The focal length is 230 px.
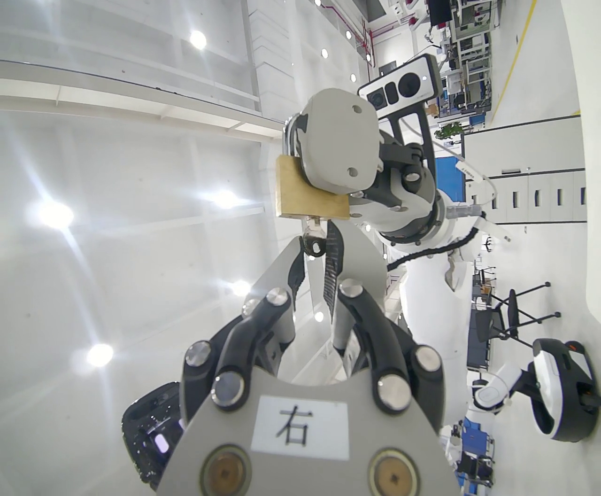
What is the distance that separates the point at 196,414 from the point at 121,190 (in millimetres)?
3085

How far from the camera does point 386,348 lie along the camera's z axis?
66 mm

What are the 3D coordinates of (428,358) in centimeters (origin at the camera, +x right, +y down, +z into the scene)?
(3.7, 3.6, 6.6)

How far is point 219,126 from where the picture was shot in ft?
9.727

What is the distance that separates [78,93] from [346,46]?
5.205 metres

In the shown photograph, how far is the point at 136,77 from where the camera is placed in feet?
7.734

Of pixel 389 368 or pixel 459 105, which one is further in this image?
pixel 459 105

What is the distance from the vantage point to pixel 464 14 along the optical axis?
318.8cm

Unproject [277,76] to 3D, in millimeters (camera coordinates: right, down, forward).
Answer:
(-426, -2613, 3565)

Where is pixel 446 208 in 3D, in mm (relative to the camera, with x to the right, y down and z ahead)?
(123, -25, 192)

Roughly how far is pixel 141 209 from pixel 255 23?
334.0 cm

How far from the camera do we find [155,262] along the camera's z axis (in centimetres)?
264.2

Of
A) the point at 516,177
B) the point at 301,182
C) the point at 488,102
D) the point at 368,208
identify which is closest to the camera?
the point at 301,182

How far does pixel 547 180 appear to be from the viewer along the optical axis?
1.366 meters

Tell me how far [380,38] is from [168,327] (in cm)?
743.1

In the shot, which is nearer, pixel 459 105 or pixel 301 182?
pixel 301 182

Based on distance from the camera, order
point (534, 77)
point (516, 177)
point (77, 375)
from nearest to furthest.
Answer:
point (516, 177), point (77, 375), point (534, 77)

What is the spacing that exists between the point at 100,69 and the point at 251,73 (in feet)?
6.713

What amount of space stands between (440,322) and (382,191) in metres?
0.223

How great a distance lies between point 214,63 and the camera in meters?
3.014

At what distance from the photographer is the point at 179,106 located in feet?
7.697

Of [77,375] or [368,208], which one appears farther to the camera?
[77,375]

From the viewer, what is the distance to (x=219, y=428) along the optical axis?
0.049 m
